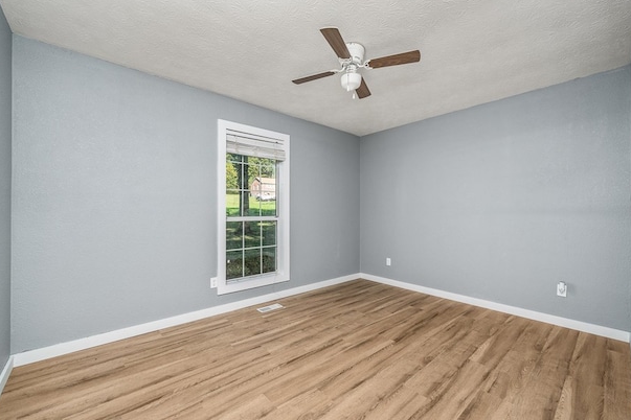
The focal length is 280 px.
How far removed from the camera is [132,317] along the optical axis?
280 centimetres

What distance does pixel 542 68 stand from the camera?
2643 millimetres

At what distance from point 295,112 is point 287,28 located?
5.96 feet

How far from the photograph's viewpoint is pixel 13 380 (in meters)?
2.10

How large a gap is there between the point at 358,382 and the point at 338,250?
2.80 m

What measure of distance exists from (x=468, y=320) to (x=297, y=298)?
213cm

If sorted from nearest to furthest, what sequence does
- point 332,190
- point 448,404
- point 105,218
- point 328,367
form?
point 448,404 → point 328,367 → point 105,218 → point 332,190

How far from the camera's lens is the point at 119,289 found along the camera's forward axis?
2728 millimetres

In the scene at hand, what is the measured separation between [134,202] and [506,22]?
3.49 m

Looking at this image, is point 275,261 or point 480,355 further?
point 275,261

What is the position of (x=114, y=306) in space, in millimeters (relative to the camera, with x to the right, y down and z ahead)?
(-1857, 896, 2699)

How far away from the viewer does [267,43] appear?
232cm

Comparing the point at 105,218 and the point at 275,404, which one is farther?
the point at 105,218

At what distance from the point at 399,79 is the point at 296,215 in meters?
2.23

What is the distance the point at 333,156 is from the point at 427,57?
2350mm

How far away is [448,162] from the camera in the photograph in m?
3.92

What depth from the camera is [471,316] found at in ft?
10.7

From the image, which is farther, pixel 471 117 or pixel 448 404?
pixel 471 117

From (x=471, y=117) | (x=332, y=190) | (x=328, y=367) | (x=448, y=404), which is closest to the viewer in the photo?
(x=448, y=404)

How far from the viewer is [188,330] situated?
293cm

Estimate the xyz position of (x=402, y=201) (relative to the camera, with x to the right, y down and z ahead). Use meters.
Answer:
(1.39, -0.14, 4.48)

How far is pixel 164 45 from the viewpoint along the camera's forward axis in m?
2.39

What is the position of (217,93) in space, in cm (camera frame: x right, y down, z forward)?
(-114, -136, 335)
